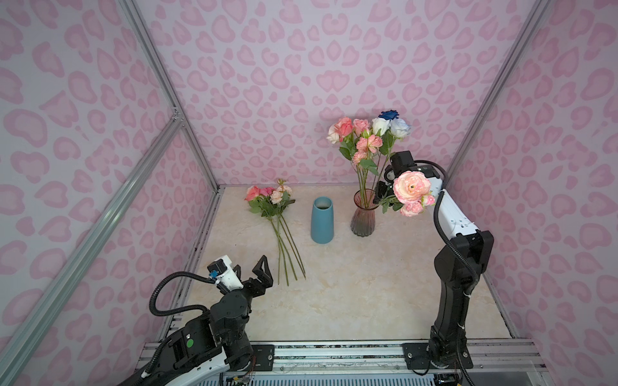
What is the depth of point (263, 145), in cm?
108.9
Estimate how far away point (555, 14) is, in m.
0.687
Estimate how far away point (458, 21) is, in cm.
75.5
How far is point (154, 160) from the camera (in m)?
0.775
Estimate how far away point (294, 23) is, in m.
0.759
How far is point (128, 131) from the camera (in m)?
0.722
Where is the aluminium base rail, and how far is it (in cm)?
(267, 363), 73.4 cm
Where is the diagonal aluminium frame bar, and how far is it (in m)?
(75, 266), 0.527 m
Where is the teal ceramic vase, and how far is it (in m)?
(322, 222), 0.933 m
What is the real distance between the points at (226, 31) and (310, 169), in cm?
62.7
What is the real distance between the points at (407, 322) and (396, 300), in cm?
7.6
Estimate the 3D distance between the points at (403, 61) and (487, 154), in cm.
50.6
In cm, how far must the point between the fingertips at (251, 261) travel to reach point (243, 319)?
20.7
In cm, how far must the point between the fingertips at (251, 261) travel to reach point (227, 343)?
22.1
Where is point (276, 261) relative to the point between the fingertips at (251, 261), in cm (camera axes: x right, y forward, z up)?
3.2, 24.8, -5.9
